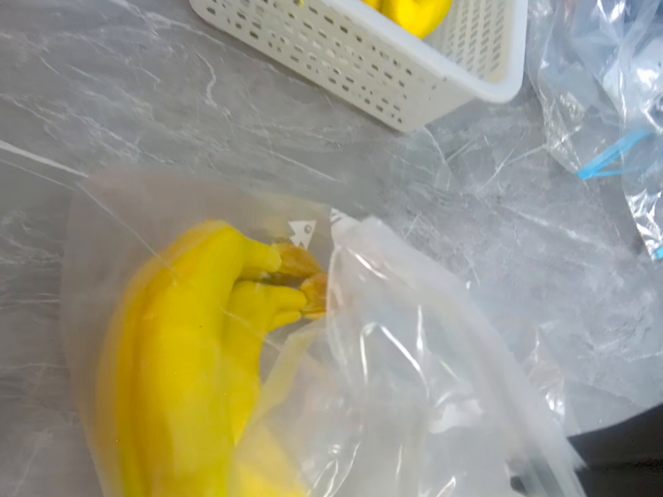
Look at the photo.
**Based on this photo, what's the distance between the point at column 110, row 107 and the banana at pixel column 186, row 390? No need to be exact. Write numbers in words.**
Eight inches

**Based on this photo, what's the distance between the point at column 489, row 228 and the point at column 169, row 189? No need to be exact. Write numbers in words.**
Ten inches

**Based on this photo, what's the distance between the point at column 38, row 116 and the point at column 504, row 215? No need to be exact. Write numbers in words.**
Fourteen inches

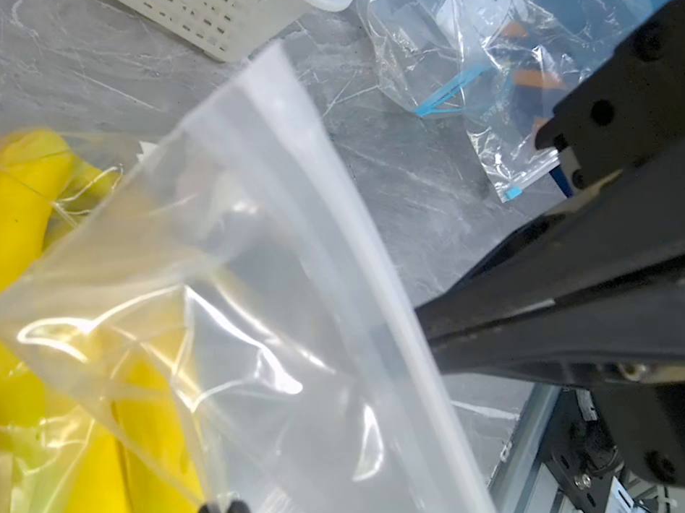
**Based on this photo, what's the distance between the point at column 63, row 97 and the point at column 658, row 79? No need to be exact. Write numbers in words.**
Eleven inches

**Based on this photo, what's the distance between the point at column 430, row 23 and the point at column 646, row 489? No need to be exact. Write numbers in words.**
Eighteen inches

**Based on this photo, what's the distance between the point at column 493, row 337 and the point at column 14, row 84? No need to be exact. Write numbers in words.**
Twelve inches

